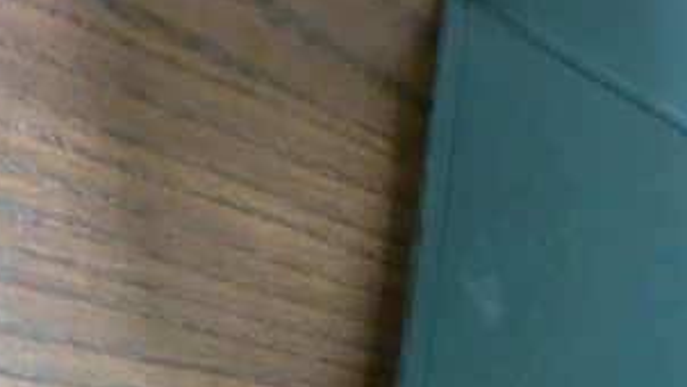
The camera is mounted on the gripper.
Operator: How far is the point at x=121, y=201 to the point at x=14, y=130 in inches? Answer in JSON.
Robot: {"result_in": 0.7}
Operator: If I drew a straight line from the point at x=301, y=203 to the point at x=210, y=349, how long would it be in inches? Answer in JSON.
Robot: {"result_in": 1.3}
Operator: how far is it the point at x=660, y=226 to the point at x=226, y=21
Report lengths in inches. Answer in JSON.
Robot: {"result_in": 4.1}
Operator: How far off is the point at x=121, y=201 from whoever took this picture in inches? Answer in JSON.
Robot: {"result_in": 5.3}
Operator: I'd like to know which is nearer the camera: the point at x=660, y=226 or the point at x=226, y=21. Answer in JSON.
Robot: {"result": "point at x=226, y=21"}
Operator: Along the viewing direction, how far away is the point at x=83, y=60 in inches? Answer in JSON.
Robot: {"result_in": 5.0}
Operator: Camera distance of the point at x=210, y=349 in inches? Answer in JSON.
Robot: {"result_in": 5.6}
